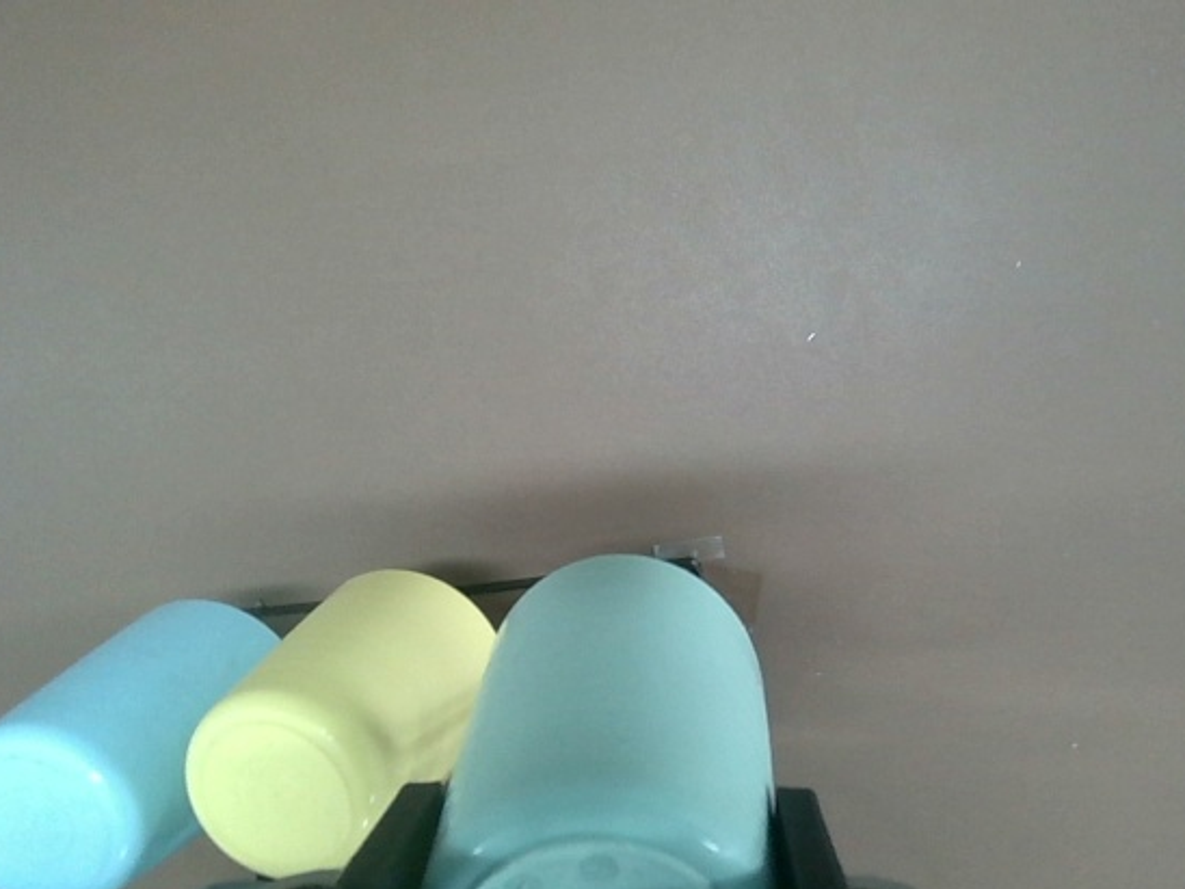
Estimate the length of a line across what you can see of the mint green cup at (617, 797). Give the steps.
True size ≈ 5.8 cm
Edges: (446, 797), (773, 797)
Size in the image = 773 - 446 = 327 px
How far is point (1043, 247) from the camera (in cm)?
34.2
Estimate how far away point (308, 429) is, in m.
0.37
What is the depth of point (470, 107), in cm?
34.2
